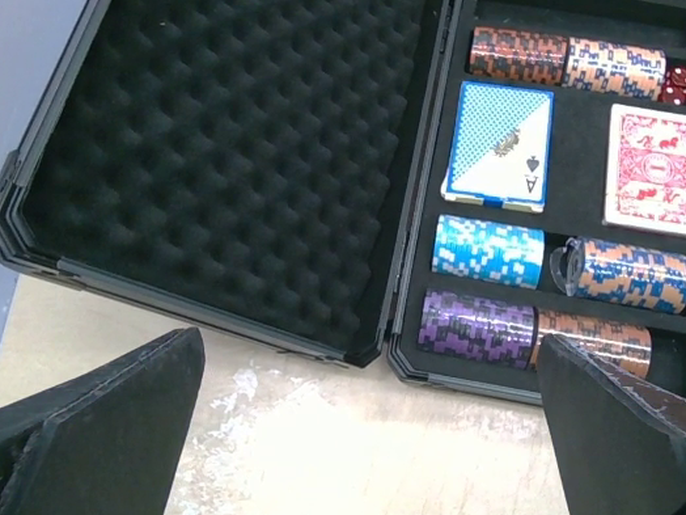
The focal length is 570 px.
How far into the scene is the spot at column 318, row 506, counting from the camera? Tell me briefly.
38.4 cm.
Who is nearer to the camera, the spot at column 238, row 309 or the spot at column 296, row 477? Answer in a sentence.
I'd say the spot at column 238, row 309.
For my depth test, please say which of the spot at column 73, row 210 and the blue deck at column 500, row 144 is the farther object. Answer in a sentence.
It would be the blue deck at column 500, row 144.
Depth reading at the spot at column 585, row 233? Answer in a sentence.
The camera is 36.8 cm from the spot at column 585, row 233.
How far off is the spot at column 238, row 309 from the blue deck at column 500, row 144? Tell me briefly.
~21.0 cm
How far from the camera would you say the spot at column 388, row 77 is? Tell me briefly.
Roughly 42.2 cm from the viewpoint.
